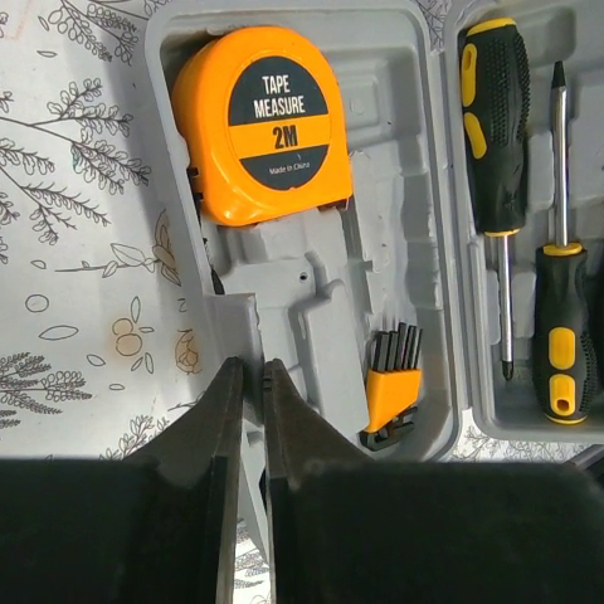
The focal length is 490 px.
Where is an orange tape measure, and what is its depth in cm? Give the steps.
Position in the image: (257, 103)
Endpoints: (239, 31), (284, 214)
Apparent span = √((284 - 239)² + (214 - 31)²) = 188 px
Real span ≈ 5.5 cm
Depth = focal length × real span / apparent span = 490 × 5.5 / 188 = 14.3 cm
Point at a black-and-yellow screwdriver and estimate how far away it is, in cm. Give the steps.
Position in the image: (495, 72)
Endpoints: (472, 198), (526, 198)
Apparent span = 526 - 472 = 54 px
Real span ≈ 2.2 cm
Depth = focal length × real span / apparent span = 490 × 2.2 / 54 = 20.0 cm
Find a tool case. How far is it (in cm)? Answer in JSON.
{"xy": [313, 279], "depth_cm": 18.9}
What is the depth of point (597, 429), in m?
0.226
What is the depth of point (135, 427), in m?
0.170
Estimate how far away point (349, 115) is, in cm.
19.2
